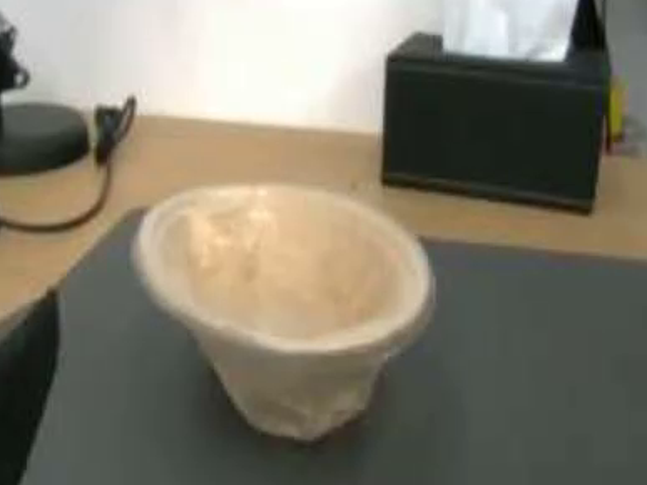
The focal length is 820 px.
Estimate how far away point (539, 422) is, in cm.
46.8
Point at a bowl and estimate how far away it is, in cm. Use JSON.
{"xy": [300, 286], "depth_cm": 52.1}
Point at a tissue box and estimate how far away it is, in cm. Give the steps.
Position in the image: (477, 127)
Opposite edges: (384, 112), (605, 131)
Size in pixels = sqrt((605 - 384)^2 + (131 - 112)^2) = 222 px
True size: about 19.6 cm
Depth = focal length * true size / size in pixels = 820 * 19.6 / 222 = 72.4 cm
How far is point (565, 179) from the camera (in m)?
0.723
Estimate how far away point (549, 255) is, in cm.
64.8
